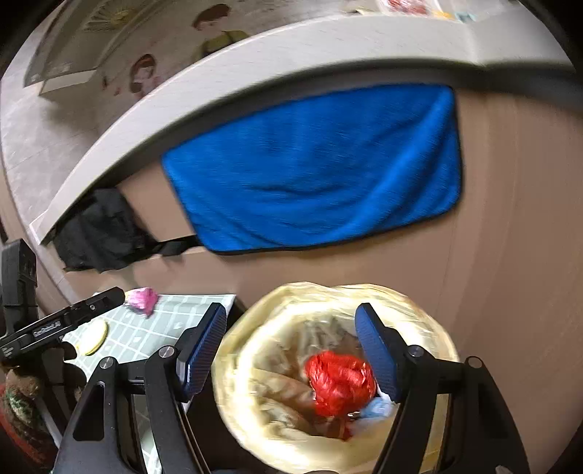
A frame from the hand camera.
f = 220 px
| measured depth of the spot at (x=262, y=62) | 15.7 centimetres |
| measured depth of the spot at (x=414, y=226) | 25.0 centimetres |
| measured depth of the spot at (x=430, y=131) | 17.6 centimetres |
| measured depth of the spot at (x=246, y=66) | 16.1 centimetres |
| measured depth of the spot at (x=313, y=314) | 29.8 centimetres |
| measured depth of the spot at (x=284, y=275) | 33.2 centimetres |
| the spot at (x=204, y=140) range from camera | 22.7 centimetres |
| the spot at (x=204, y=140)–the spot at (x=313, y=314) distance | 26.4 centimetres |
